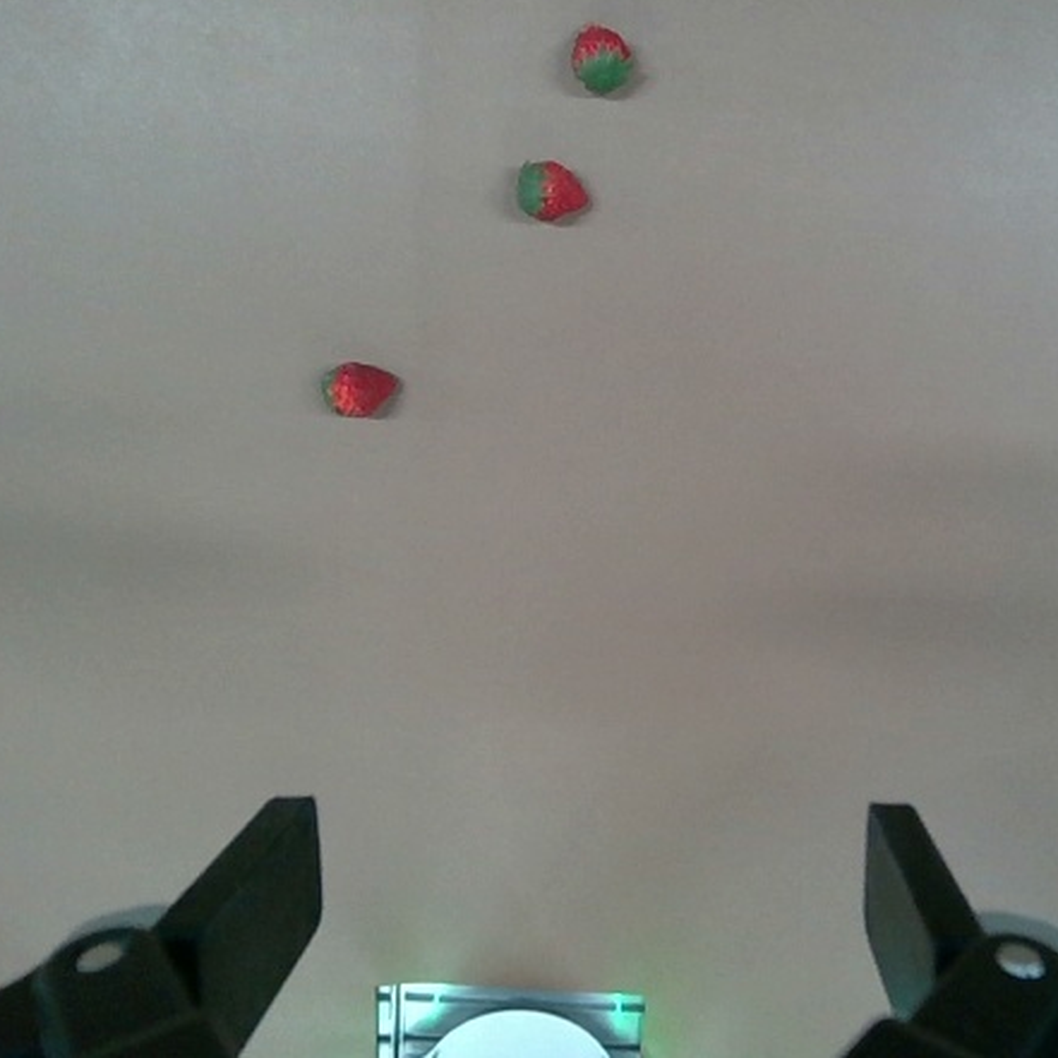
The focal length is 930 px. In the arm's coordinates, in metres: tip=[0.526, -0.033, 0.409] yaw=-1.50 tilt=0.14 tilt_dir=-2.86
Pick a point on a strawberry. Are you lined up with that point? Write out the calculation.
Strawberry: at (552, 193)
Where the gripper would land: (617, 413)
Gap right in the image: about -0.032 m
Gap up in the image: about 0.126 m
Image right, in the arm's axes = (cos(yaw), sin(yaw)) = (cos(-1.50), sin(-1.50)) = (0.071, -0.997)
Image up, in the arm's axes = (-sin(yaw), cos(yaw)) = (0.997, 0.071)
Move = gap right * image right + gap up * image up = -0.032 * (0.071, -0.997) + 0.126 * (0.997, 0.071) = (0.123, 0.041) m
New position = tip + move = (0.526, -0.033) + (0.123, 0.041) = (0.649, 0.008) m
Length of the move = sqrt(0.123^2 + 0.041^2) = 0.130 m
Lined up (within 0.02 m)? 0.130 >= 0.02, so no
